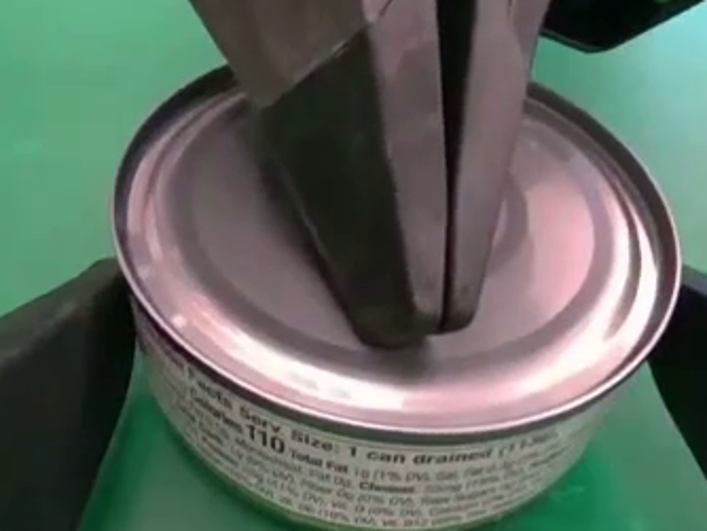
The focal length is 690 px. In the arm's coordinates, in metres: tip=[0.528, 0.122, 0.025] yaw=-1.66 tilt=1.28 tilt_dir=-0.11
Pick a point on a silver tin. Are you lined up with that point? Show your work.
Silver tin: pixel (371, 377)
Spot straight below the gripper: (392, 287)
Offset right in the picture ≈ -0.006 m
Offset up in the picture ≈ -0.025 m
Picture right, in the arm's axes = (cos(yaw), sin(yaw)) = (cos(-1.66), sin(-1.66)) = (-0.089, -0.996)
Picture up, in the arm's axes = (-sin(yaw), cos(yaw)) = (0.996, -0.089)
Move = offset right × picture right + offset up × picture up = -0.006 × (-0.089, -0.996) + (-0.025) × (0.996, -0.089) = (-0.024, 0.008) m
Target = tip + move = (0.528, 0.122) + (-0.024, 0.008) = (0.504, 0.130) m
Distance to move = √((-0.024)² + 0.008²) = 0.025 m
Lined up (within 0.02 m)? 0.025 ≥ 0.02, so no
